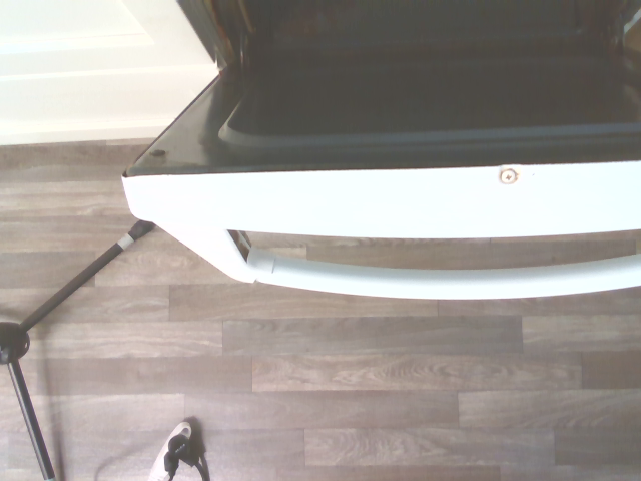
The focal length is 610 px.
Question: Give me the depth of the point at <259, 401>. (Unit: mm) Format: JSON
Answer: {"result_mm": 1135}

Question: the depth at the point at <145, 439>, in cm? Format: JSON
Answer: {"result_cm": 113.7}

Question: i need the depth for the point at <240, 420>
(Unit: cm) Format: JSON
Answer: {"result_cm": 113.4}

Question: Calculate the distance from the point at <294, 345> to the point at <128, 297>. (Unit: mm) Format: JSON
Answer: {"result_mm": 326}

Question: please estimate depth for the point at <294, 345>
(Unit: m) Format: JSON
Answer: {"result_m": 1.139}

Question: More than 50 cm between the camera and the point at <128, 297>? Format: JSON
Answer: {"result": true}

